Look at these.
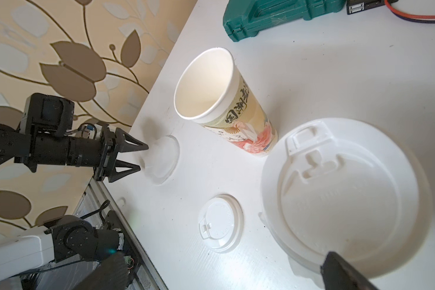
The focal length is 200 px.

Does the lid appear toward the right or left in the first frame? right
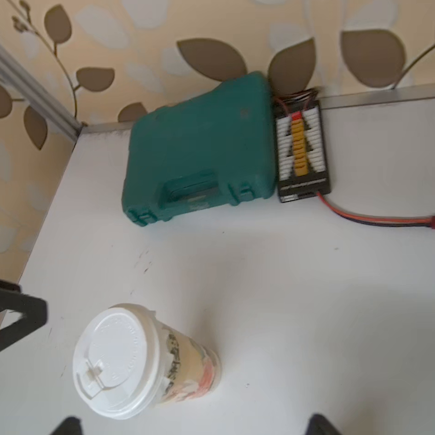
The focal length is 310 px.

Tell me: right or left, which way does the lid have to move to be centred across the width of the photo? right
